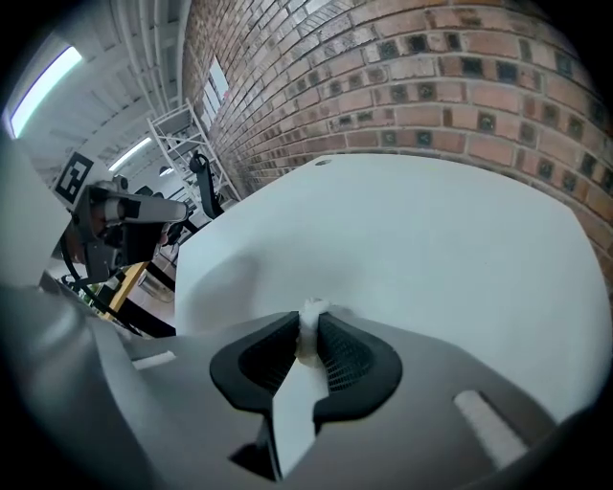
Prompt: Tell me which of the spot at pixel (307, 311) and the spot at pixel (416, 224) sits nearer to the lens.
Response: The spot at pixel (307, 311)

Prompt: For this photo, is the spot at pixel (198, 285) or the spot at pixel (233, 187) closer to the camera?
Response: The spot at pixel (198, 285)

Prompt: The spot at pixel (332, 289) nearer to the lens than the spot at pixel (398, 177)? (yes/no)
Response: Yes

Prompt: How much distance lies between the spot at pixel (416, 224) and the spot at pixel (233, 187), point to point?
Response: Approximately 249.0 centimeters

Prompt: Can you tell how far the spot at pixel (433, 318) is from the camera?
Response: Approximately 8.0 centimeters

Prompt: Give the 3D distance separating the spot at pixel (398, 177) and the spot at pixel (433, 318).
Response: Approximately 25.5 centimeters

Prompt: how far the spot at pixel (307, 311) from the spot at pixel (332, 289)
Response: Approximately 3.5 centimeters

